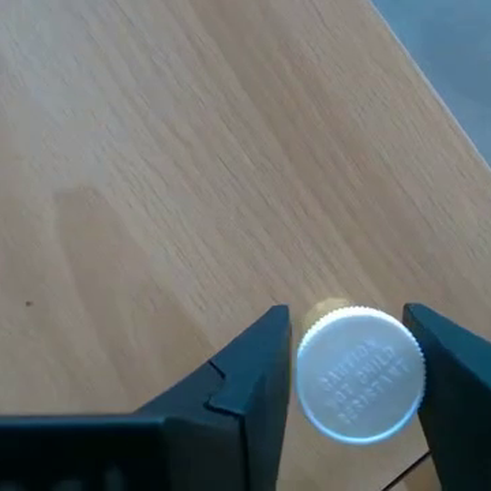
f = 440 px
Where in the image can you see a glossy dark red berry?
not visible

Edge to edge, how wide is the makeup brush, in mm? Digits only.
no makeup brush in this image

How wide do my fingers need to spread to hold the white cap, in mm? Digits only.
26

